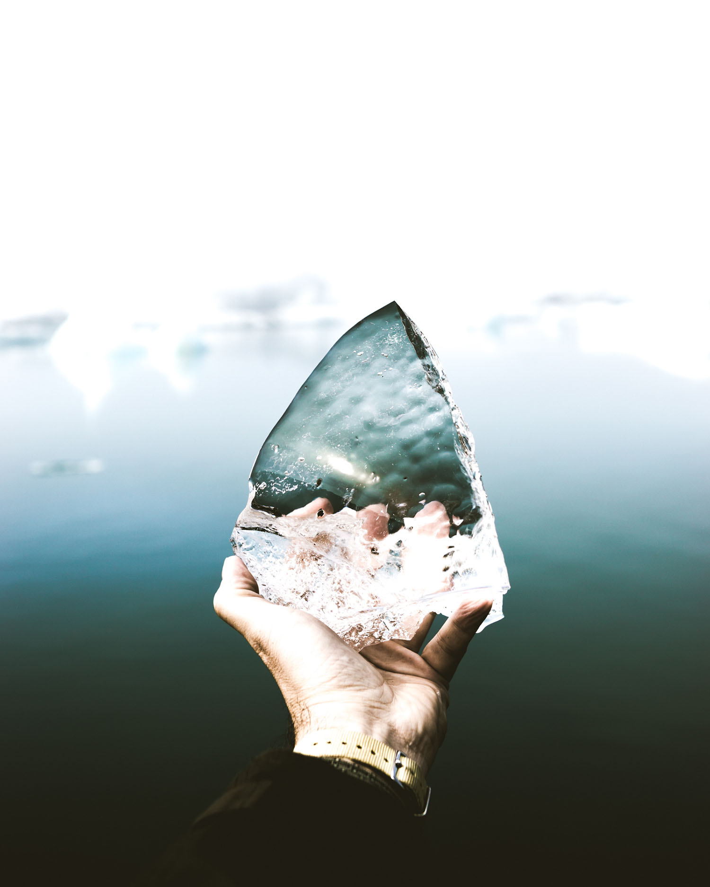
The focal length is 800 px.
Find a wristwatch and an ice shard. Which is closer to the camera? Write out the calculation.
Wristwatch: pixel (370, 759), depth ≈ 35.5 cm
Ice shard: pixel (373, 493), depth ≈ 45.1 cm
Depths: 35.5 < 45.1
Answer: wristwatch
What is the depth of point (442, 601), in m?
0.451
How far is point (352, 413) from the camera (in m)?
0.463
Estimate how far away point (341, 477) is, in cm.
45.7
